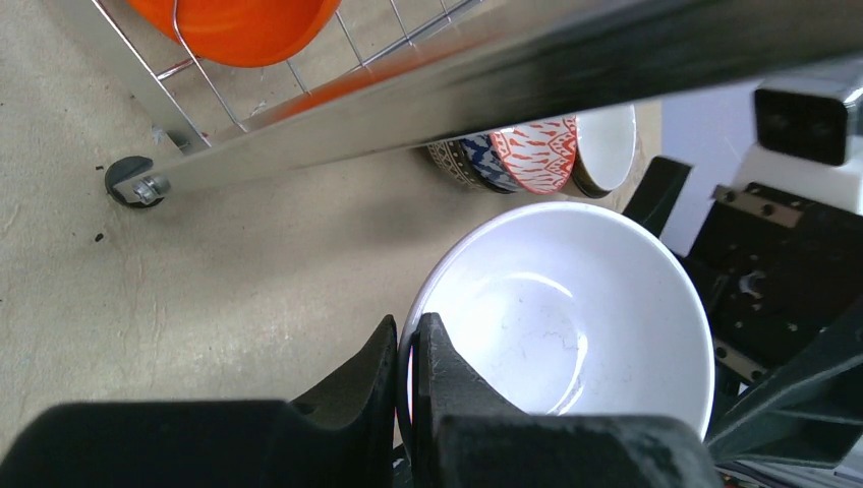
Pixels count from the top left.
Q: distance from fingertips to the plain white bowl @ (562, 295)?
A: 6cm
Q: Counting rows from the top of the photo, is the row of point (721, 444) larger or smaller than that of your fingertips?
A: larger
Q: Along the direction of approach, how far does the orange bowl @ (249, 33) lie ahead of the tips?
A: 9cm
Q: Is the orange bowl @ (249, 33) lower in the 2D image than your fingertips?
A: no
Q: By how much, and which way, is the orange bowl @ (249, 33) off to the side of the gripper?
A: left by 6cm
